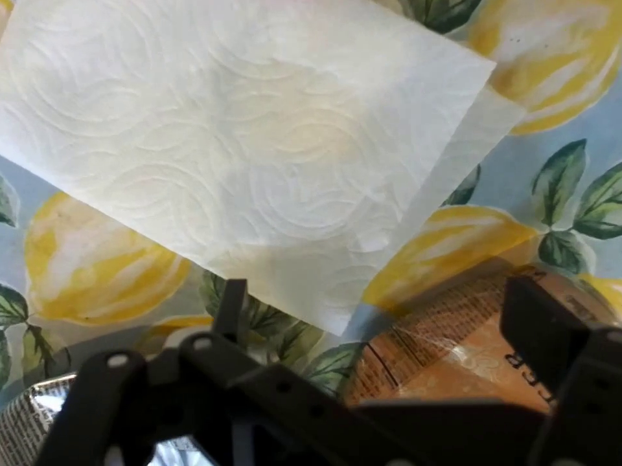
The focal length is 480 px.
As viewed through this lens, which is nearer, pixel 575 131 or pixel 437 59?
pixel 437 59

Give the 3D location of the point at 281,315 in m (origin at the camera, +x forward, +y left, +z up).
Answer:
(0.236, 0.015, -0.041)

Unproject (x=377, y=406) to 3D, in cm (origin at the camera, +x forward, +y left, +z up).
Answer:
(9.6, -1.3, -3.5)

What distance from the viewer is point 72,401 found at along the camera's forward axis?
9.2 centimetres

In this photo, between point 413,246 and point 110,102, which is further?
point 413,246

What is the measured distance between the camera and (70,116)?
0.196 meters

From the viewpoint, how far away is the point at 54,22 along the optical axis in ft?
0.617

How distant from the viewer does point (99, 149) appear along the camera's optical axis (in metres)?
0.202

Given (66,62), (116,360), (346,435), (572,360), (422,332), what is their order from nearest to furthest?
(346,435) < (116,360) < (572,360) < (66,62) < (422,332)

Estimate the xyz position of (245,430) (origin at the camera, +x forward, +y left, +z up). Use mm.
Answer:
(95, 13, -40)

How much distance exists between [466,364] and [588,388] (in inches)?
4.66

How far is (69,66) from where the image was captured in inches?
7.51

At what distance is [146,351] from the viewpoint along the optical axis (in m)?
0.232

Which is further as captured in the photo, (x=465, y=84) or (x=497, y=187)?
(x=497, y=187)

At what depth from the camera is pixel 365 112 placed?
0.686 feet

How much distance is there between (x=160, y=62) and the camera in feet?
0.646

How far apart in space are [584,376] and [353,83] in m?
0.149

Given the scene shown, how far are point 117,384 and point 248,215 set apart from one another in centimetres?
12.8

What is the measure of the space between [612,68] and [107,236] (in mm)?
243

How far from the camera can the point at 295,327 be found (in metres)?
0.240

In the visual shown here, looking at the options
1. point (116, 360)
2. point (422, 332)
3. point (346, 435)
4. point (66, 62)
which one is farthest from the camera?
point (422, 332)

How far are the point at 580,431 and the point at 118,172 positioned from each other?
190 millimetres

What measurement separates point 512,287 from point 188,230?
0.138m
